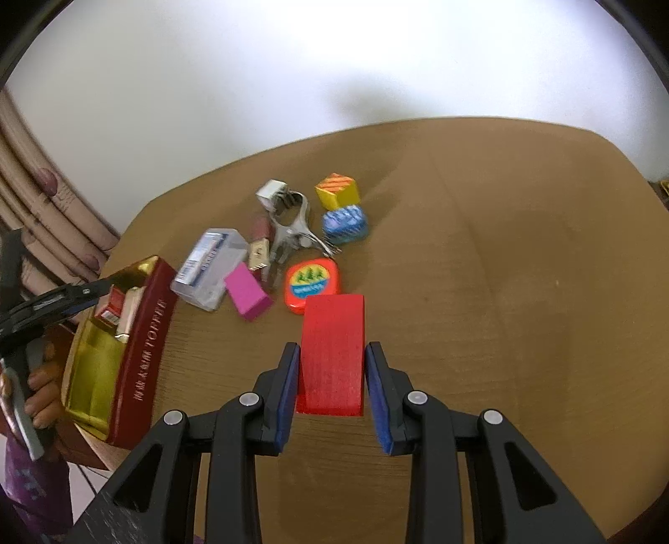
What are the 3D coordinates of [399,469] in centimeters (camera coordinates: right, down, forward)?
(4.2, 11.6, 12.1)

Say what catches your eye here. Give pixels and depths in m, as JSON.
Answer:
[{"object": "red block", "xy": [333, 347], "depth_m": 0.110}, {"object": "table", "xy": [502, 260], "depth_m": 0.177}]

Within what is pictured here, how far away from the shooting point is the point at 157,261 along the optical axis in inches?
9.82

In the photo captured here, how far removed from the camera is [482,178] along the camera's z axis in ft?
0.771

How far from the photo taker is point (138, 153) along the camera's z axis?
1.520ft

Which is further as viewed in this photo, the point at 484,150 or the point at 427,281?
the point at 484,150

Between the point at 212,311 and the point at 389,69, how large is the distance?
42.1cm

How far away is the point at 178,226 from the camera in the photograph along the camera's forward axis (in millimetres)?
391

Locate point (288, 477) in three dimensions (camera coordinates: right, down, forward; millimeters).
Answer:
(-28, 135, 135)

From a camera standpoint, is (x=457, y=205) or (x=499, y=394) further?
(x=457, y=205)

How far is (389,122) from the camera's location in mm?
371

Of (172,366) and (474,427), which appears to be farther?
(172,366)

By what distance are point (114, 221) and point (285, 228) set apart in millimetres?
917

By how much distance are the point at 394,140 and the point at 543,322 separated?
12.07 inches

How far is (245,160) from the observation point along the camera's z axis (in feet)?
1.495

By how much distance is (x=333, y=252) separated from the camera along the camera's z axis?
0.763 feet

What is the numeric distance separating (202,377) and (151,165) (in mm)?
595

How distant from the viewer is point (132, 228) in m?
0.516
